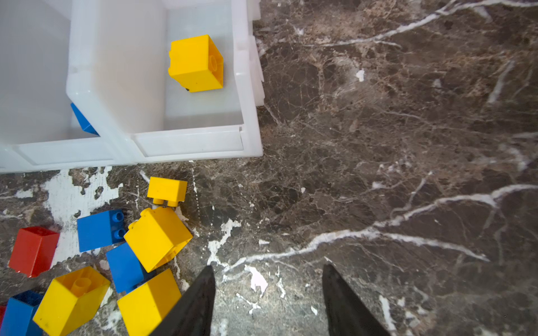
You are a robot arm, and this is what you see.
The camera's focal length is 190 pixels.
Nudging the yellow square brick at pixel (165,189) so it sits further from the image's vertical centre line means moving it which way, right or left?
left
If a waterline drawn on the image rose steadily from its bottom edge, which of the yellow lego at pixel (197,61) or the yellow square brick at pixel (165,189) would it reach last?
the yellow lego
